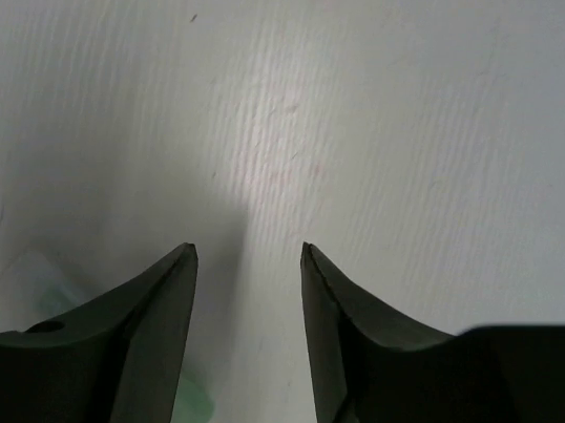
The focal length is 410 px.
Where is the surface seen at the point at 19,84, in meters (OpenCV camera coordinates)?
(-0.116, -0.056, 0.174)

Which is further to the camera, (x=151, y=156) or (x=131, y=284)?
(x=151, y=156)

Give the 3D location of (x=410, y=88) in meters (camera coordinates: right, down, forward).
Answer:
(0.067, -0.065, 0.218)

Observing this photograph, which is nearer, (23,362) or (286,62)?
(23,362)

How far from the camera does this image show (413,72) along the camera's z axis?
0.217 meters

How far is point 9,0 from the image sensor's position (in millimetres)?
169

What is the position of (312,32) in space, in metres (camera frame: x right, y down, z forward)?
(0.015, -0.088, 0.202)

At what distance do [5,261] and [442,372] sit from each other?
7.88 inches

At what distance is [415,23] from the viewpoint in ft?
0.702

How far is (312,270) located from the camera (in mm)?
125

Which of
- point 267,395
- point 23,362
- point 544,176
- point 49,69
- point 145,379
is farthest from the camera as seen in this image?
point 544,176

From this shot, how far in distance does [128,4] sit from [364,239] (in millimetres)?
163

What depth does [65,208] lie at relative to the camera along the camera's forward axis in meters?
0.185

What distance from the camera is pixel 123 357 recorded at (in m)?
0.075

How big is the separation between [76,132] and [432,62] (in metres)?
0.182

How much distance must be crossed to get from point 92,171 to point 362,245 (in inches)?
5.56

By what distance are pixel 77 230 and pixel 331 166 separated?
12.8cm

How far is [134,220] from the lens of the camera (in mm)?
194

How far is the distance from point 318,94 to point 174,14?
7.8 centimetres

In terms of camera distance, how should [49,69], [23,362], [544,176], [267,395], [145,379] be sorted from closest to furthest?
1. [23,362]
2. [145,379]
3. [49,69]
4. [267,395]
5. [544,176]

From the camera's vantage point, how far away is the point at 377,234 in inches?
8.88

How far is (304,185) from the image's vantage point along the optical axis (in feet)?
0.694

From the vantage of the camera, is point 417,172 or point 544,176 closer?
point 417,172
